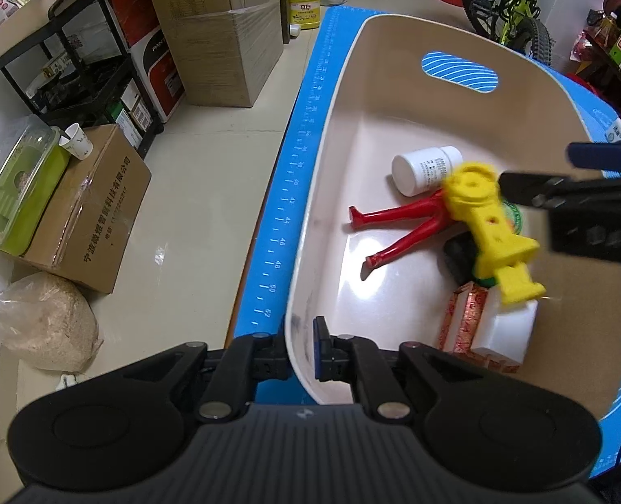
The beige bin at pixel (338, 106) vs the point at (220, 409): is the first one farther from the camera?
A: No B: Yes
B

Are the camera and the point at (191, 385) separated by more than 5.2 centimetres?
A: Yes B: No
A

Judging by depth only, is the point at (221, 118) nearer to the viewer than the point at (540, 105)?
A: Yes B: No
B

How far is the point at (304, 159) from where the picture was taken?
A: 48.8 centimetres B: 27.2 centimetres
B

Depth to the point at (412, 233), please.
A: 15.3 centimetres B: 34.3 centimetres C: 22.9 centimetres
C

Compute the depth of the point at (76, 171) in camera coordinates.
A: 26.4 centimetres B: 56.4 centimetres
B

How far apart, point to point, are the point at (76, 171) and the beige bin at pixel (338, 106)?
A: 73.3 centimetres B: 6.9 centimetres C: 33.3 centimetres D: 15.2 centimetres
A

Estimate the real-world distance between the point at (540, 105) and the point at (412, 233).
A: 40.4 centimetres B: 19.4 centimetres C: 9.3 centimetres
B

